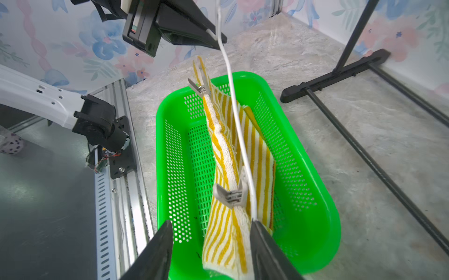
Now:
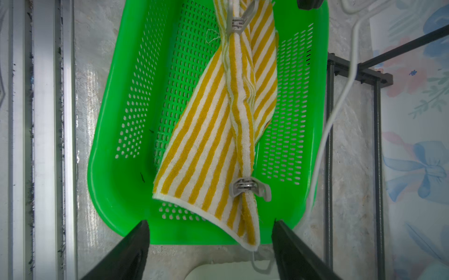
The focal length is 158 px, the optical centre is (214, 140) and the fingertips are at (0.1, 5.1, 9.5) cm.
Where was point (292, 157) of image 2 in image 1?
[301, 183]
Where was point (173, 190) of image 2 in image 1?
[210, 256]
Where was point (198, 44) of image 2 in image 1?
[206, 147]
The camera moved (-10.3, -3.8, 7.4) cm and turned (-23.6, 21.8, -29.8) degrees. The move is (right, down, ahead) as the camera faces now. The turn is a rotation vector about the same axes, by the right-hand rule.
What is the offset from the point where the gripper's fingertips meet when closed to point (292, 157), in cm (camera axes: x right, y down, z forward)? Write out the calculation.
Match in image 1: (301, 183)
Lens distortion: small
With the camera's turn undone = (301, 183) rotated by (23.6, -21.8, 29.8) degrees = (221, 135)
Parallax in x = 221 - 292 = -71 px
Pixels from centre = 221 - 214 = 7 px
Depth = (focal length · move right - pixels from centre · move ahead) / parallax = (158 · (-10.3) - 7 · 7.4) / (-71) = (-1627.4 - 51.8) / (-71) = -1679.2 / (-71) = 23.7 cm
Right of the camera ≈ 11.8 cm
Down from the camera ≈ 2.4 cm
From the fingertips = (right, down, depth) - fingertips = (11.8, 2.4, 23.7) - (0.1, 5.1, 9.5) = (11.7, -2.7, 14.2) cm
Between the fingers? no
